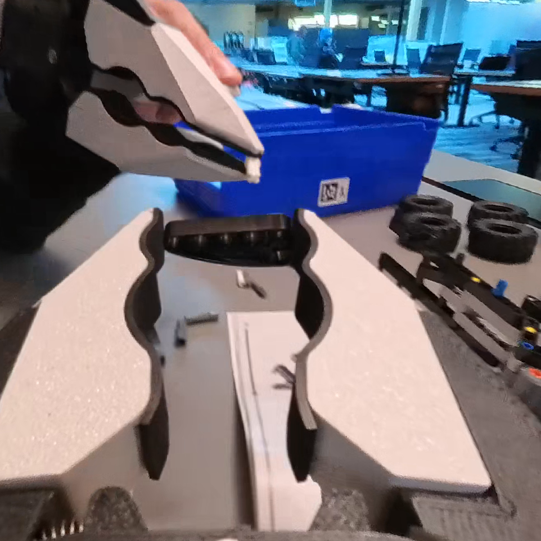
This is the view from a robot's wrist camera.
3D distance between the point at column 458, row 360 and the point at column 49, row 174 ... 28.8 cm
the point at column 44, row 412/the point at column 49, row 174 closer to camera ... The point at column 44, row 412
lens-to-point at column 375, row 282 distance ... 10.3 cm
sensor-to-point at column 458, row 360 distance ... 8.5 cm
